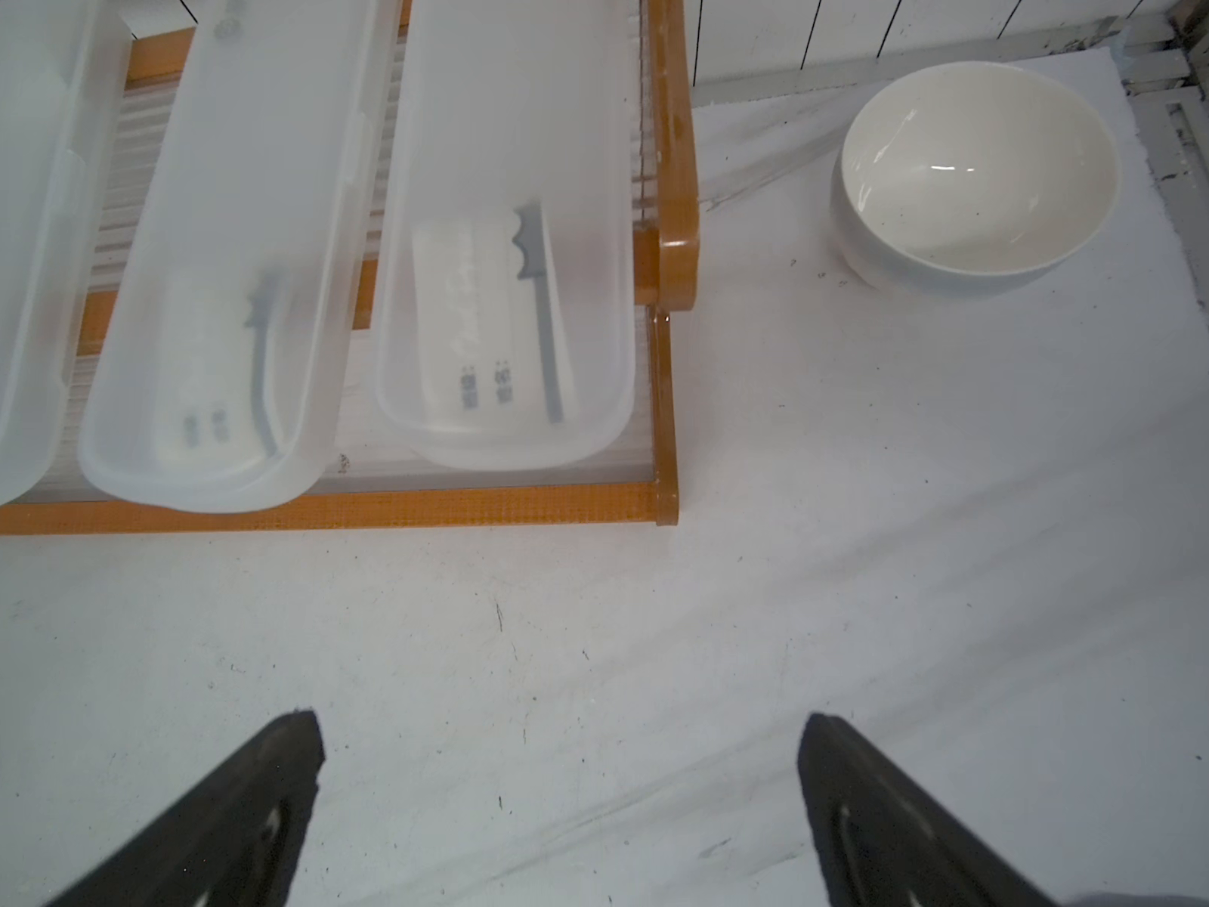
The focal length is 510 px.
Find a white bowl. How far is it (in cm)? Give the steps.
Location: (974, 181)
Edges: (968, 296), (982, 63)
Span in pixels = √((982 − 968)² + (296 − 63)²) = 233 px
Actual span ≈ 11.9 cm
Distance = focal length × actual span ÷ span in pixels = 510 × 11.9 ÷ 233 = 26.0 cm
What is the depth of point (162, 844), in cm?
6.4
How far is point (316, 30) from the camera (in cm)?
16.7
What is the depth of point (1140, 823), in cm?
22.0
